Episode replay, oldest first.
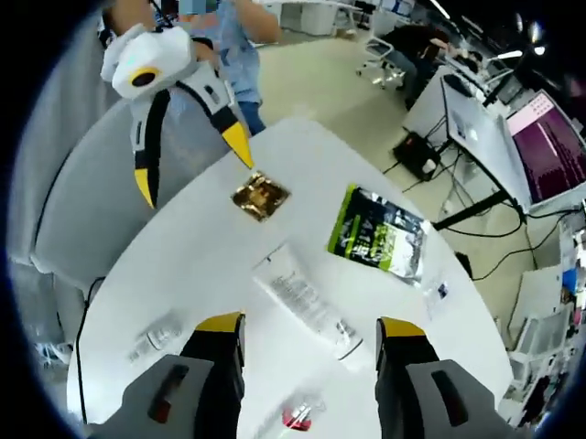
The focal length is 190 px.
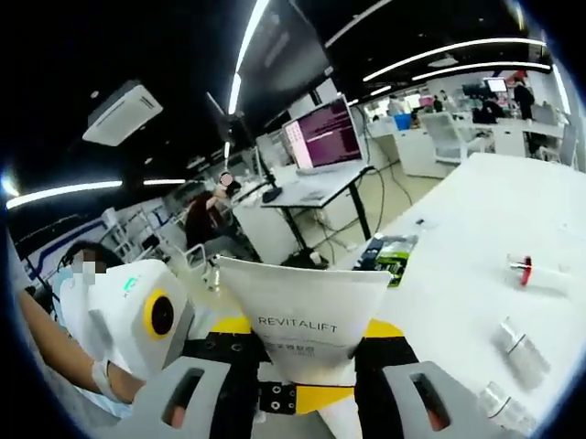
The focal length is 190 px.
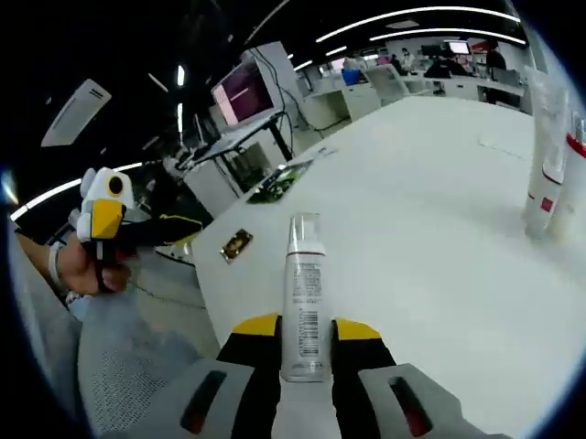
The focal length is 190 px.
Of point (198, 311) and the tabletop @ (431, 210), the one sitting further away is point (198, 311).
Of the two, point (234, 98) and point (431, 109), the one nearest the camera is point (431, 109).
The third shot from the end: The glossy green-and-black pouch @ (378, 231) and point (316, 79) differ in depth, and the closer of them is the glossy green-and-black pouch @ (378, 231).
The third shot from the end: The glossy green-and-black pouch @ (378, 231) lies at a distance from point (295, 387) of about 24.8 centimeters.
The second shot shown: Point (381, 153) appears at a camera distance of 332.3 centimeters.
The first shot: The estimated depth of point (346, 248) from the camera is 25.0 centimeters.
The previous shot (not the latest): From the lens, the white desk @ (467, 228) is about 32.0 centimeters away.
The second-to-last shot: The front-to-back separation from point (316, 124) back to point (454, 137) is 58.9 centimeters.
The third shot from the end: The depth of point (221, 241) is 23.4 centimeters.
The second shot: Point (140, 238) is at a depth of 355.8 centimeters.
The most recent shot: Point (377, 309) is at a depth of 15.8 centimeters.
